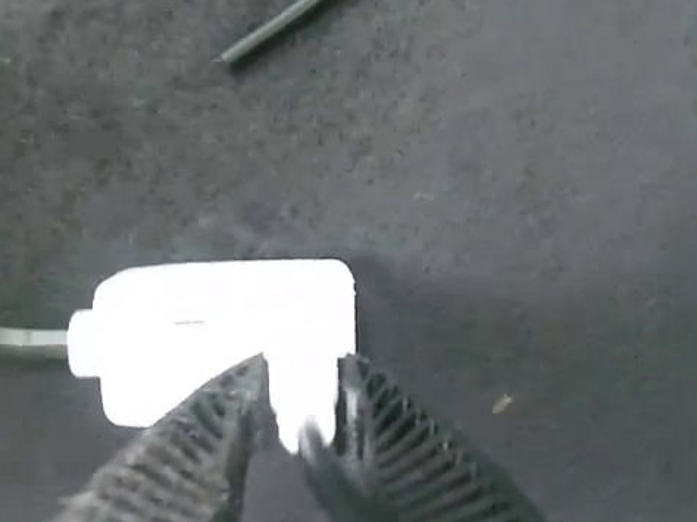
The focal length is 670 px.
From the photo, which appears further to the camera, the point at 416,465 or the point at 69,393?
the point at 69,393

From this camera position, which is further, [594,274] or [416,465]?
[594,274]

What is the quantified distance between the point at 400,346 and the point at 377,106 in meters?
0.047

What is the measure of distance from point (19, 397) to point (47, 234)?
0.119 feet

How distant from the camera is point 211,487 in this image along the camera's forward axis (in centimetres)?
9.3

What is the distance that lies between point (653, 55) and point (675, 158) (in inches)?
0.75

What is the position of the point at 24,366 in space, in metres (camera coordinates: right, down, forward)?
(-0.068, 0.022, 0.138)

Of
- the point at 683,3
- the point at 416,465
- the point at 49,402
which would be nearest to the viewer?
the point at 416,465

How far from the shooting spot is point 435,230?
130 mm

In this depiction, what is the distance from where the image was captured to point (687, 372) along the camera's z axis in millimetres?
134

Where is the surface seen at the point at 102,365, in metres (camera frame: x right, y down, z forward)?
(-0.049, 0.021, 0.133)

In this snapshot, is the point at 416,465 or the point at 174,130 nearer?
the point at 416,465

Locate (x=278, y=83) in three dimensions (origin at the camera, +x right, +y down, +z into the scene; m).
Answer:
(-0.013, -0.033, 0.125)

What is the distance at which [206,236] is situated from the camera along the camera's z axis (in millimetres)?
131

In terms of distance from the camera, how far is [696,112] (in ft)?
0.405

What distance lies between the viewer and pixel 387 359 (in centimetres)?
13.5

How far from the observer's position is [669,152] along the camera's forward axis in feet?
0.411

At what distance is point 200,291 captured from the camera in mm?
131

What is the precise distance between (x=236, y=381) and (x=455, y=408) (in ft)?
0.152

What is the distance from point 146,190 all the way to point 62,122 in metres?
0.020

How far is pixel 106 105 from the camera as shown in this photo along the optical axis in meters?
0.127

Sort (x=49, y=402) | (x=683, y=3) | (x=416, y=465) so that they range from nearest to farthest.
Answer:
1. (x=416, y=465)
2. (x=683, y=3)
3. (x=49, y=402)
